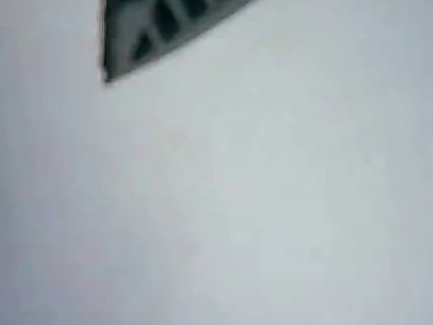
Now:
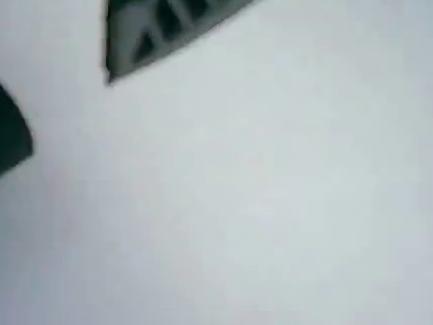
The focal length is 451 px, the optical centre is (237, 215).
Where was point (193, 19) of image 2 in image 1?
on the gripper
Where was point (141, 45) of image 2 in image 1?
on the gripper
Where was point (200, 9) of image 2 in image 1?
on the gripper
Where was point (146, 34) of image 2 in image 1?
on the gripper
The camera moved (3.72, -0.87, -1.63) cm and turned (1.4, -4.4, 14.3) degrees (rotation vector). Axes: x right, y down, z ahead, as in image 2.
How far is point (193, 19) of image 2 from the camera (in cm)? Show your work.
In image 1: it moves with the camera, so can't triangulate
Depth ≈ 7.2 cm
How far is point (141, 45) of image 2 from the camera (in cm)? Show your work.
In image 1: it moves with the camera, so can't triangulate
Depth ≈ 7.7 cm
